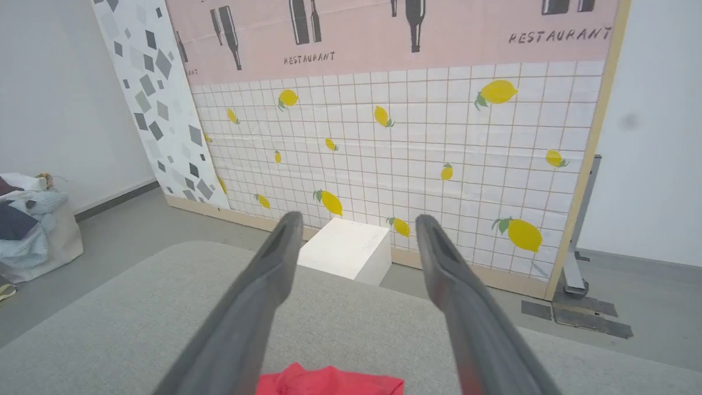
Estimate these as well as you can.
<question>Compute the depth of point (472,52) in camera coordinates. (in meters) Digits only.</question>
<answer>0.617</answer>
<question>Compute the depth of point (411,166) in camera coordinates. (in meters) Digits only.</question>
<answer>0.801</answer>
<question>Compute the depth of point (383,232) in camera coordinates. (in meters) Digits only.</question>
<answer>0.913</answer>
